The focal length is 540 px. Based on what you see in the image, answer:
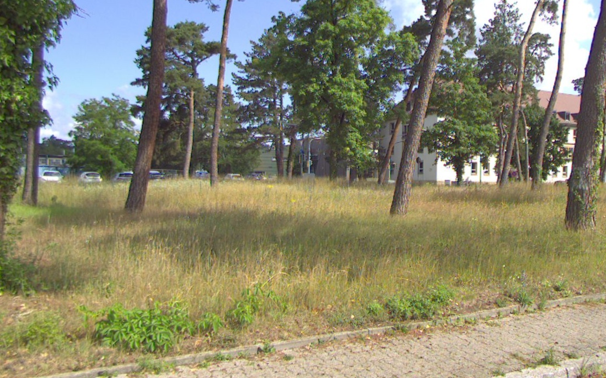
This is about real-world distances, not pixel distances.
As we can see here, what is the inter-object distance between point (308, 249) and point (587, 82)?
6.74 m

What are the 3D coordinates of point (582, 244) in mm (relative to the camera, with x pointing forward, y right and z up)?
(9045, 4838, -922)

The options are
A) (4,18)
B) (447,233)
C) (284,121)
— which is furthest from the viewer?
(284,121)

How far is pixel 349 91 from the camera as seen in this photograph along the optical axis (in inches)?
1555

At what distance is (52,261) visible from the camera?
21.3 feet

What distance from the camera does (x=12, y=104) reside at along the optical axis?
204 inches

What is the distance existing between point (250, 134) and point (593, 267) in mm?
64645

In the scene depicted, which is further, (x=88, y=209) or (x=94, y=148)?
(x=94, y=148)

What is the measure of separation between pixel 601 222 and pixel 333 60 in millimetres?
31422

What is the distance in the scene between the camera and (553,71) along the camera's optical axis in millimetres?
36790

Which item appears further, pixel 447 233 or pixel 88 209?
pixel 88 209

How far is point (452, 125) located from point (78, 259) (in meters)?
40.9

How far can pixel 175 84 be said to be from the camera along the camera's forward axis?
40320mm

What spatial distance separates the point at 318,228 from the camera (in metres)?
9.92

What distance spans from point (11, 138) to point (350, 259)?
414cm

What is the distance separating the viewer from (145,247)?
23.8ft

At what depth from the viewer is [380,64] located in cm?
4383

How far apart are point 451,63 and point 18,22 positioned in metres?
46.4

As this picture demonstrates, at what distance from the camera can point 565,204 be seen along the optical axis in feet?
35.2

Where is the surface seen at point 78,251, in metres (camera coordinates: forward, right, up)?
(7.28, -2.94, -0.78)

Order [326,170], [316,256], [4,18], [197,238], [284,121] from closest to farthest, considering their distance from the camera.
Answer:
[4,18]
[316,256]
[197,238]
[326,170]
[284,121]

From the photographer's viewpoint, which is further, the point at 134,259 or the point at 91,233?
the point at 91,233

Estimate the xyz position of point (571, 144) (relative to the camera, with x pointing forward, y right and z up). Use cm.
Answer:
(1066, 550, 87)
